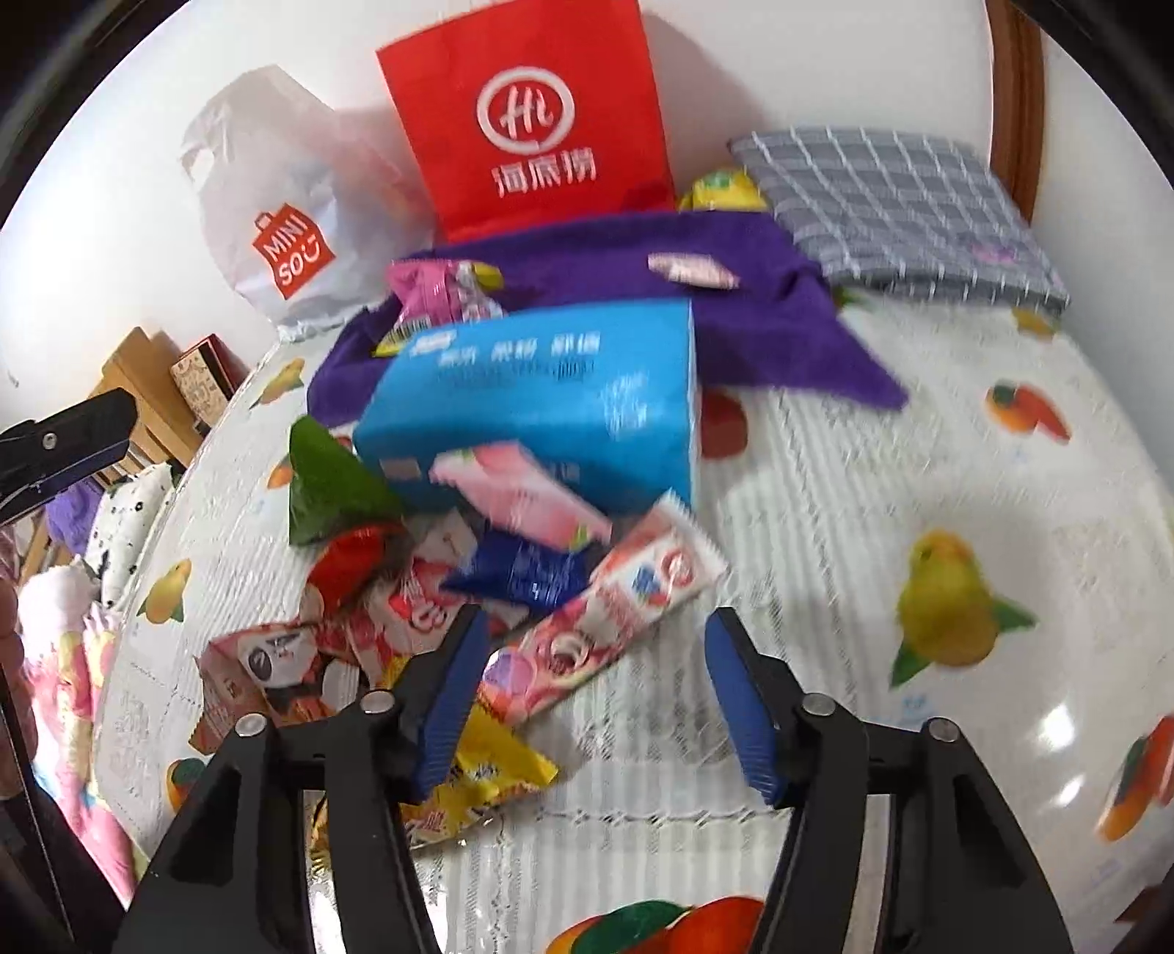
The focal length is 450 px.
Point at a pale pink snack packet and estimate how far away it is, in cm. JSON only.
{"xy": [503, 481], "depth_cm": 13.3}
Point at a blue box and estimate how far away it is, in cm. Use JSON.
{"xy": [593, 385], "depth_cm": 16.9}
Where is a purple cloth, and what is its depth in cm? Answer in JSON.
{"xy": [776, 332], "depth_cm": 21.0}
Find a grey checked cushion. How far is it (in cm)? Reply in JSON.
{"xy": [899, 213], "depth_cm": 28.9}
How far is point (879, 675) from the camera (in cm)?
13.5
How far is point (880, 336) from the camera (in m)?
0.248
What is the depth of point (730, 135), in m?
0.358
